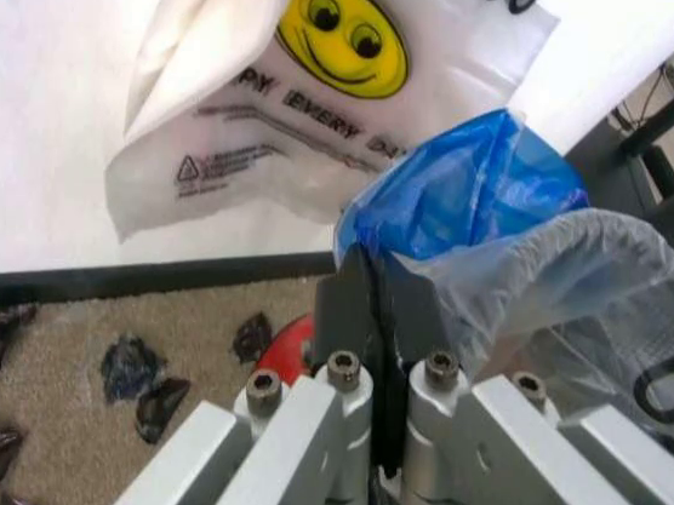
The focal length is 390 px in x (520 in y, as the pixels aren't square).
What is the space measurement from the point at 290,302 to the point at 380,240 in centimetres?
48.6

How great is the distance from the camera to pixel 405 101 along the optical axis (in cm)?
33.7

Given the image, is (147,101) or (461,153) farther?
(147,101)

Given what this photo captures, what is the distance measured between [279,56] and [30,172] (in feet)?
0.72

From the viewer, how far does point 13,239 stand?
1.217ft

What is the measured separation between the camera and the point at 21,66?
0.26 metres

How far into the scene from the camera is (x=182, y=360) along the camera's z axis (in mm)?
503

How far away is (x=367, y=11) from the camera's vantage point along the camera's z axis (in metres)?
0.29

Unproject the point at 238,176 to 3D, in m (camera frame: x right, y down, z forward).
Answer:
(-0.091, -0.053, 0.366)

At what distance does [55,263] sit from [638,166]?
5.567 ft

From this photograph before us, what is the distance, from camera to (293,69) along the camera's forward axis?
0.32 metres

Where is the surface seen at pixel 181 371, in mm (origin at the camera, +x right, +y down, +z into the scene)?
(-198, 113, 497)

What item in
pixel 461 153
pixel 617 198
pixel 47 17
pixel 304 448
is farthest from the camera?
pixel 617 198

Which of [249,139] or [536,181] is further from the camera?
[249,139]

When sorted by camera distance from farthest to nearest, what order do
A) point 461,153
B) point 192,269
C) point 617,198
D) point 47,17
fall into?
1. point 617,198
2. point 192,269
3. point 47,17
4. point 461,153

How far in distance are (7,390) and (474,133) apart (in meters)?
0.49

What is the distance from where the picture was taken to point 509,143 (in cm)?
16.2

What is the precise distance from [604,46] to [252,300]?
19.90 inches

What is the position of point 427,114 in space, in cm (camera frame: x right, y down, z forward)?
(8.0, -9.1, 35.0)

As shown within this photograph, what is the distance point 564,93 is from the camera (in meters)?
0.50

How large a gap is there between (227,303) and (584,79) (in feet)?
1.69

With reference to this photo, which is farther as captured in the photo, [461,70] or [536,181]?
[461,70]

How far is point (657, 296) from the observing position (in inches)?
7.29
